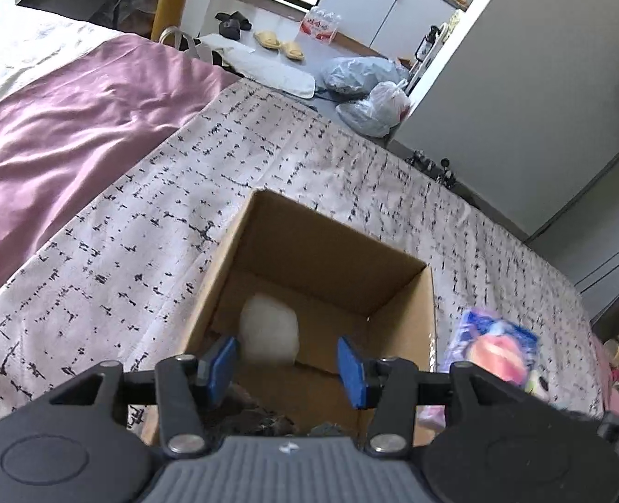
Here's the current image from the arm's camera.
From the camera, how far is the purple sheet seen at column 37, row 137? About 0.297 m.
How far does the patterned bedspread seen at column 115, row 246 lie from the point of view of this shot? It's about 0.268 m away.
Is the open cardboard box seen at column 422, row 323 farther from the camera than the spot at pixel column 530, row 35, or is it the other way around? The spot at pixel column 530, row 35, it's more distant.
